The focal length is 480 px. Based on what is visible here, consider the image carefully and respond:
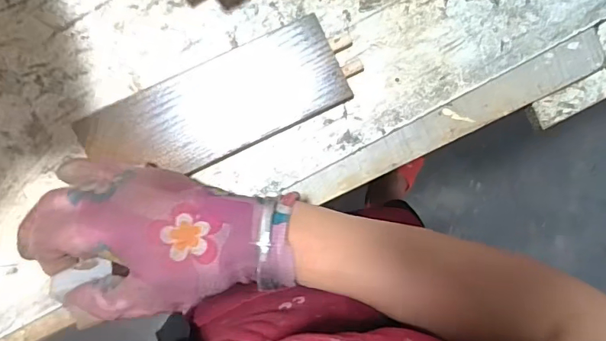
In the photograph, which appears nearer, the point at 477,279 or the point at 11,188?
the point at 477,279

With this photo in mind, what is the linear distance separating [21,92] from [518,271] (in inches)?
13.83

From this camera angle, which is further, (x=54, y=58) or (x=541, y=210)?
(x=541, y=210)

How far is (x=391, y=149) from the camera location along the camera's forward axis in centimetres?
37.4

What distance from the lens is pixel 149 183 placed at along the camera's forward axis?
303 millimetres

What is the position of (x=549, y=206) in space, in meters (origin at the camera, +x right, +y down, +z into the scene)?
(0.701, 0.102, 1.293)

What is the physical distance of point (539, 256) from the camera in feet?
4.353

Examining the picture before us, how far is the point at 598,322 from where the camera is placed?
250mm

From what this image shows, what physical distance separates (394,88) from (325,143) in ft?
0.223

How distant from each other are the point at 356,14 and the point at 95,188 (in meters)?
0.215

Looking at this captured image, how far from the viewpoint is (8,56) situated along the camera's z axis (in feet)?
1.202

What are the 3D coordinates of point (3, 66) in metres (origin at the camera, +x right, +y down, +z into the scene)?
(-0.204, -0.072, 0.367)

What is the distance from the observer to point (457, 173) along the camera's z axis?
1.272 m

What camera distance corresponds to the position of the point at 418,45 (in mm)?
367

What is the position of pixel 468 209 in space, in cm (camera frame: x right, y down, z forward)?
(45.3, 10.6, 127.5)

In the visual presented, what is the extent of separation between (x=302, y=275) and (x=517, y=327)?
126 millimetres

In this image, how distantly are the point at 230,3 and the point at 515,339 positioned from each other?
29.4cm

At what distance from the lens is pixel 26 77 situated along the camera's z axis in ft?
1.202

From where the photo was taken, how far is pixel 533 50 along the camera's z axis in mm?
368

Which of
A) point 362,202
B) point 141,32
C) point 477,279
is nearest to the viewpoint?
point 477,279

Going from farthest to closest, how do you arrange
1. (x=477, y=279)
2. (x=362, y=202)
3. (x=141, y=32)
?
(x=362, y=202)
(x=141, y=32)
(x=477, y=279)

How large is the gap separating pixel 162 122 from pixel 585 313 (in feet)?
0.972

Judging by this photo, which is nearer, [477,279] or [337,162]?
[477,279]
